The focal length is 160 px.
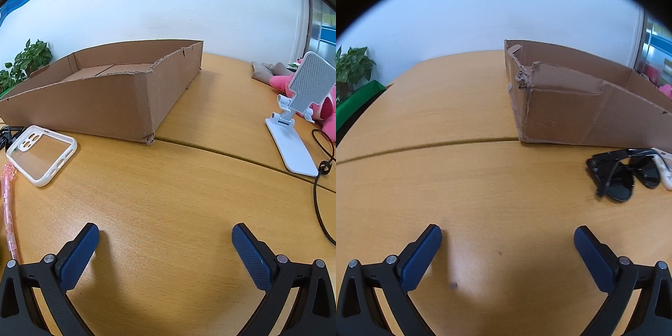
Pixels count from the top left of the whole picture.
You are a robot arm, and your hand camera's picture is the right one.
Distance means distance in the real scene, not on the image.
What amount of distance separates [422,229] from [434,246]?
3.6 cm

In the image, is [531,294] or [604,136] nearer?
[531,294]

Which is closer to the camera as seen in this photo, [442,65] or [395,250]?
[395,250]

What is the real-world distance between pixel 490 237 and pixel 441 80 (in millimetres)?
418

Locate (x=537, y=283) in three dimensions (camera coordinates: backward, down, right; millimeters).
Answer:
(-96, 87, 25)

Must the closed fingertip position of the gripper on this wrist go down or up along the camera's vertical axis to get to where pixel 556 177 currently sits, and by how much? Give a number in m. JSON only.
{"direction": "up", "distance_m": 0.033}

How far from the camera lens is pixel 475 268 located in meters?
0.104

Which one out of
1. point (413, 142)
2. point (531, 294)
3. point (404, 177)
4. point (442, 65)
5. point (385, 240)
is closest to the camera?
point (531, 294)

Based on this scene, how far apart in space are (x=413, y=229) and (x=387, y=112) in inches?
11.44

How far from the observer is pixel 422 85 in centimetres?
35.8

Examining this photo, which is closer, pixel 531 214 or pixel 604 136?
pixel 531 214

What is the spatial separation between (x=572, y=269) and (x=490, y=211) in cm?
8.9

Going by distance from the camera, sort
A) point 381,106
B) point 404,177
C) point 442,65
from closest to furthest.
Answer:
point 404,177
point 381,106
point 442,65

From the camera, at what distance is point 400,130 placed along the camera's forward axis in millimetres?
219

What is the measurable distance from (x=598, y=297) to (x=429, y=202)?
18.0 cm

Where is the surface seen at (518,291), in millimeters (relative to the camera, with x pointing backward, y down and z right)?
(-91, 92, 10)

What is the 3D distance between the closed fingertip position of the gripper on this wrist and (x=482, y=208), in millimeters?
26

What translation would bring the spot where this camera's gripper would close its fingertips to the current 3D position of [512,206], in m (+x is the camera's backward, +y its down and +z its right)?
(-0.014, -0.009, 0.005)

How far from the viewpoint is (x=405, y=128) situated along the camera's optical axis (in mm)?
223

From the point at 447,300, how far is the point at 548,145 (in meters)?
0.196

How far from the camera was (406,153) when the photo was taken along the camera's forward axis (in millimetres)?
186

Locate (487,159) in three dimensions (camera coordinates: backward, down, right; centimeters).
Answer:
(-17.9, -1.0, -1.8)

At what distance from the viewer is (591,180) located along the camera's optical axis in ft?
0.523

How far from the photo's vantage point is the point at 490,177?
6.39 inches

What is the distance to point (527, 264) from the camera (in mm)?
106

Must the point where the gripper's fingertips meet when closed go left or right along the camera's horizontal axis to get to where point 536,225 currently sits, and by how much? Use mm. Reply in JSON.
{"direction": "right", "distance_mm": 26}

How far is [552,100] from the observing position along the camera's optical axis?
0.132 metres
